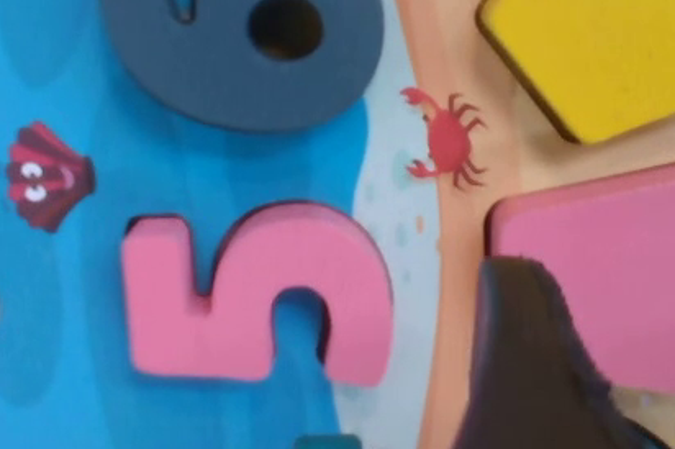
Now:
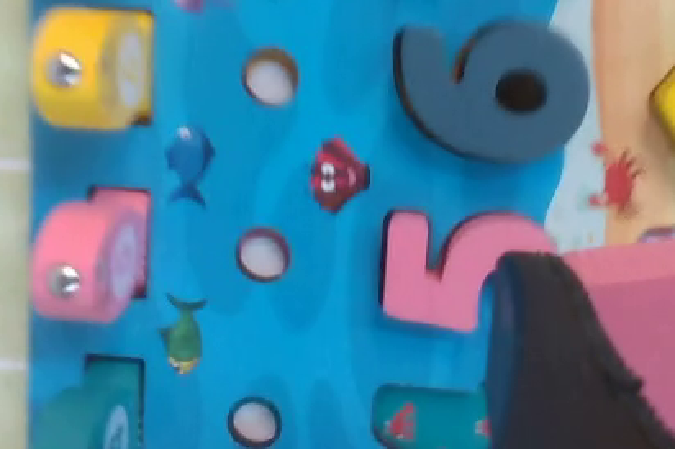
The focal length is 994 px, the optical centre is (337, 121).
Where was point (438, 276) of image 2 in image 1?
[207, 305]
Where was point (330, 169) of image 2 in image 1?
[34, 169]
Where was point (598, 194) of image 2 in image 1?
[423, 160]
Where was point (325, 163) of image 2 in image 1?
[25, 161]
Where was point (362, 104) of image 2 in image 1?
[68, 70]
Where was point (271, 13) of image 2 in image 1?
out of view
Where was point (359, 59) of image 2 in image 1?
[53, 5]
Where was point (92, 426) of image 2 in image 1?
out of view
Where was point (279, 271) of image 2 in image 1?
out of view
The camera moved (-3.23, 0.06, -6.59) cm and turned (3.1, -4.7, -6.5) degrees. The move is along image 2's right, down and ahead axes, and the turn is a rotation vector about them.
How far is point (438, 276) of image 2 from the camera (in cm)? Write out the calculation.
Same point in image 1: (207, 305)
Lens distortion: small
Without the rotation = (207, 305) rotated by (-3.1, 4.7, 6.5) degrees = (265, 348)
Shift in x = 265 - 438 = -173 px
Pixels from centre = 265 - 337 = -72 px
Depth = (focal length × move right - pixels from centre × move ahead) / shift = (994 × (-3.23) - (-72) × (-6.59)) / (-173) = (-3210.62 - 474.48) / (-173) = -3685.1 / (-173) = 21.3 cm
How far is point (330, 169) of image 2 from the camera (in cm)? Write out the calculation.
Same point in image 1: (34, 169)
Lens distortion: small
Without the rotation = (34, 169) rotated by (-3.1, 4.7, 6.5) degrees = (114, 192)
Shift in x = 114 - 330 = -216 px
Pixels from centre = 114 - 337 = -223 px
Depth = (focal length × move right - pixels from centre × move ahead) / shift = (994 × (-3.23) - (-223) × (-6.59)) / (-216) = (-3210.62 - 1469.57) / (-216) = -4680.19 / (-216) = 21.7 cm
